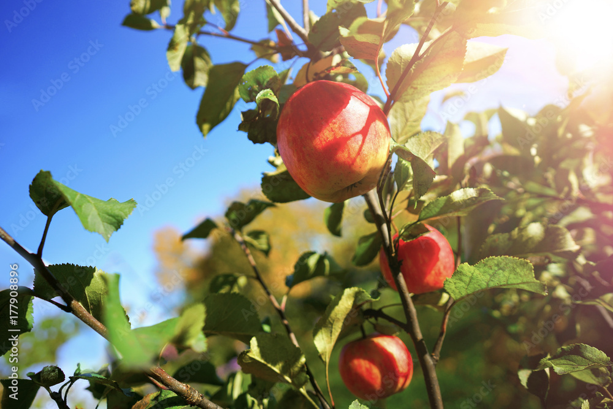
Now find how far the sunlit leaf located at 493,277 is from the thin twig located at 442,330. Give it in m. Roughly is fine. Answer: 0.07 metres
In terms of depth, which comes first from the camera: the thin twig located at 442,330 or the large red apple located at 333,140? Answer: the large red apple
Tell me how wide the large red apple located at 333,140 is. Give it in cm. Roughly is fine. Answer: 8 centimetres
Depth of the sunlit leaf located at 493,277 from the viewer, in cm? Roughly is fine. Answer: 28 centimetres
